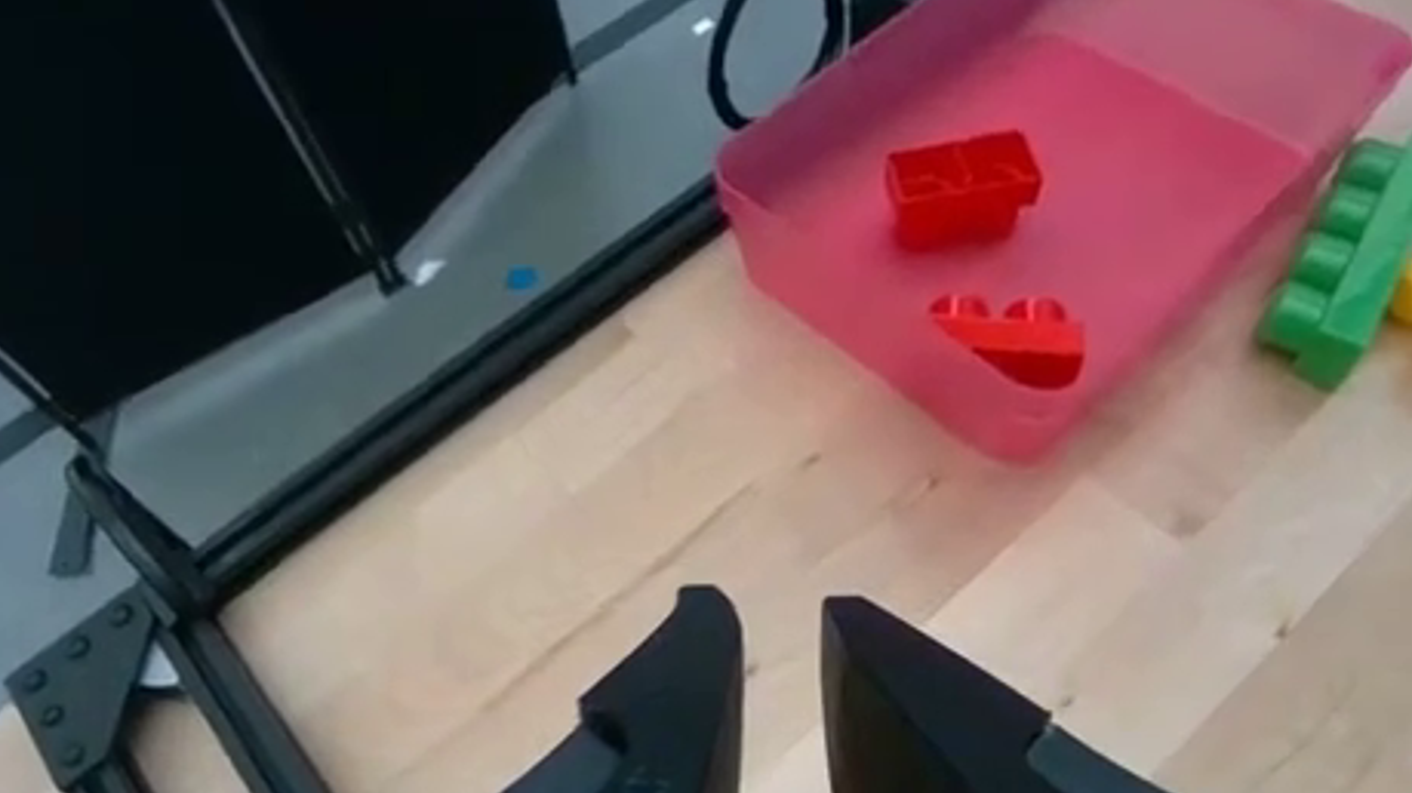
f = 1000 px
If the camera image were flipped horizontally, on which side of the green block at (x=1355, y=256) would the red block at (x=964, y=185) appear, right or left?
right

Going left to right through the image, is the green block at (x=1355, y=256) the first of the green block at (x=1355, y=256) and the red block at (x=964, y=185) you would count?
no

